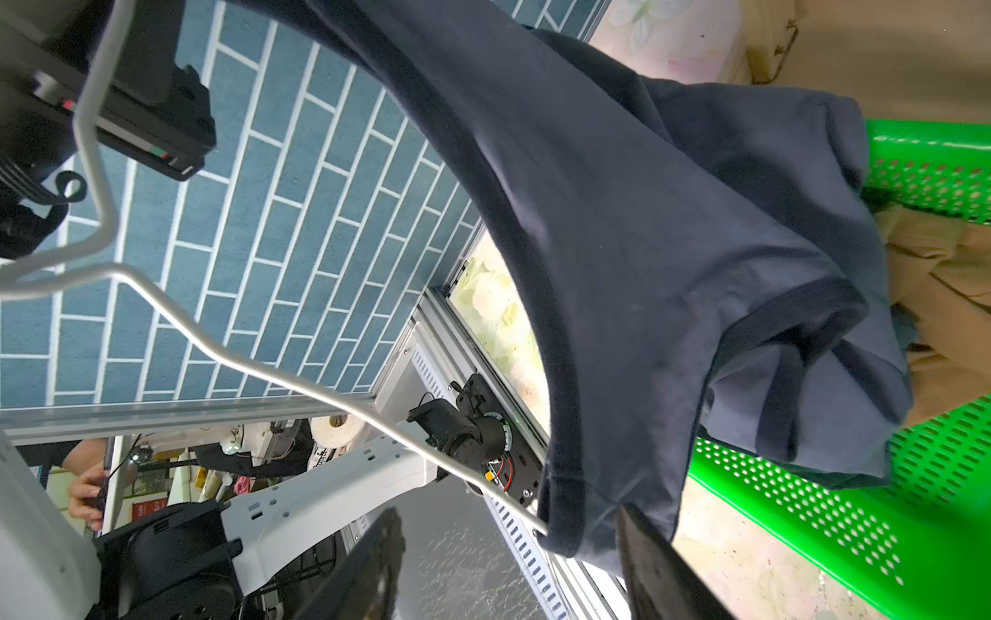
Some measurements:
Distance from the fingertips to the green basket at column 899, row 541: 33.8cm.
